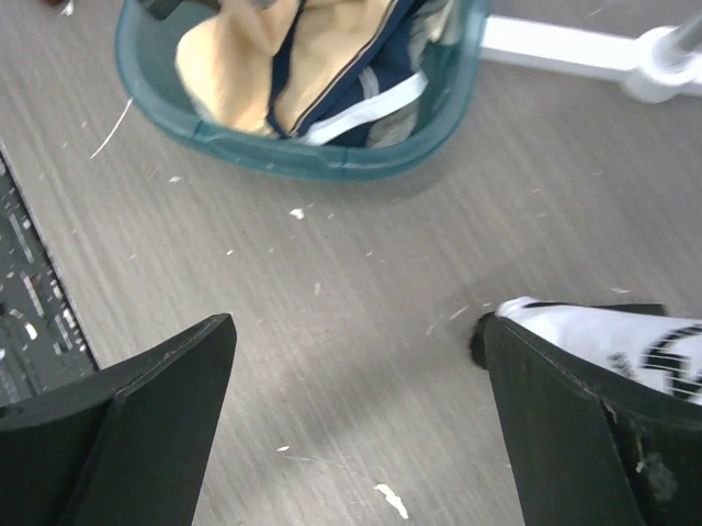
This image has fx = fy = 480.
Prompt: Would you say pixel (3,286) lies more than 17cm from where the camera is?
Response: yes

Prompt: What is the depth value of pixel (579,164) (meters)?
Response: Maybe 0.403m.

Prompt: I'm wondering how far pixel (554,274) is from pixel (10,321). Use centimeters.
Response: Around 43.5cm, point to point.

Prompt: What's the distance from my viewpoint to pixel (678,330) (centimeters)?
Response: Close to 19.2cm.

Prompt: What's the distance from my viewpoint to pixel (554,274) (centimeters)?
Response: Around 38.5cm.

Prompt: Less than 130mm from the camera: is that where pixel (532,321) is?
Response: no

